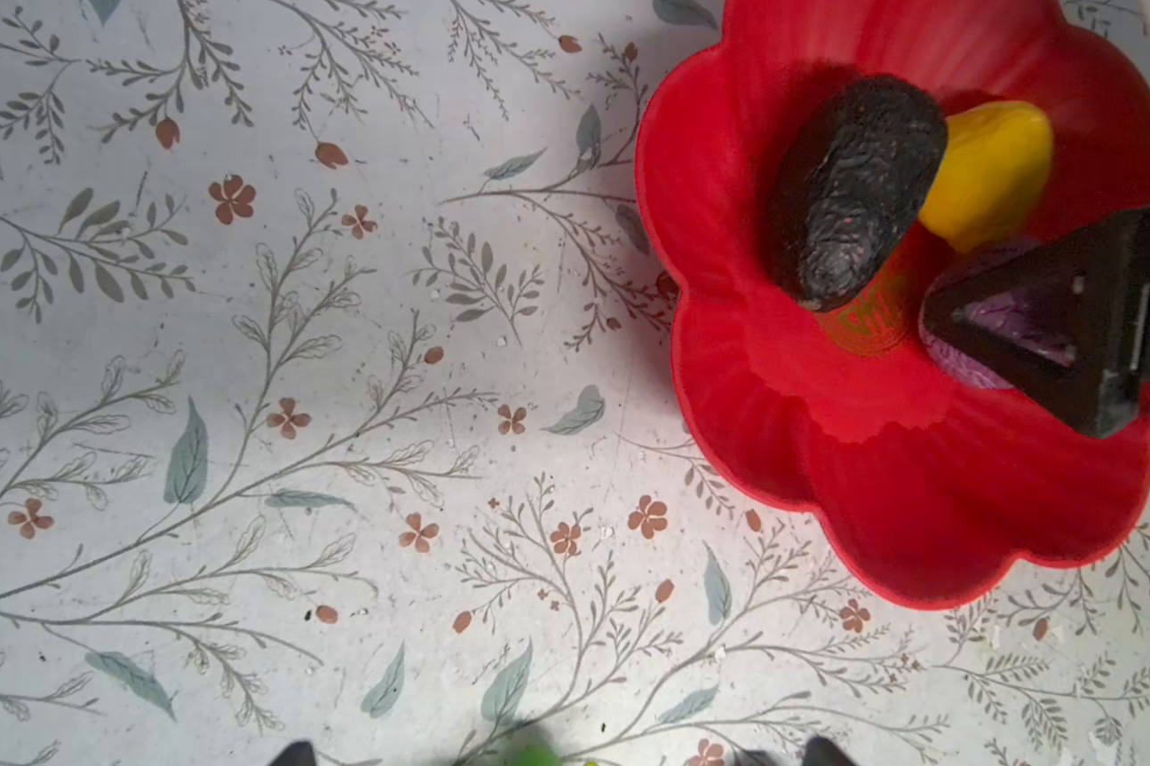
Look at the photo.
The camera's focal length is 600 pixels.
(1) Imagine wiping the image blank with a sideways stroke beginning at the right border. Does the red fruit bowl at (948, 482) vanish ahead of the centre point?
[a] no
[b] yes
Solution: b
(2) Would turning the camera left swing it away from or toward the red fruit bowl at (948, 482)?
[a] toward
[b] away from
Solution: b
